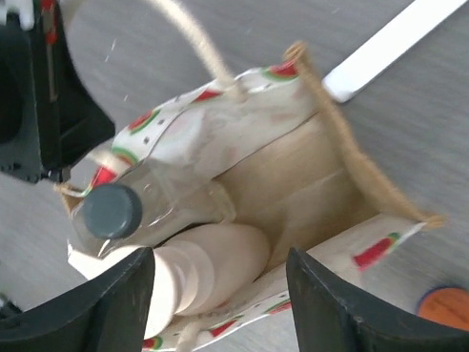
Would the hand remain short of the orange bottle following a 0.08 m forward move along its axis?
no
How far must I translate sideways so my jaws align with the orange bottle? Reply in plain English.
Around 0.175 m right.
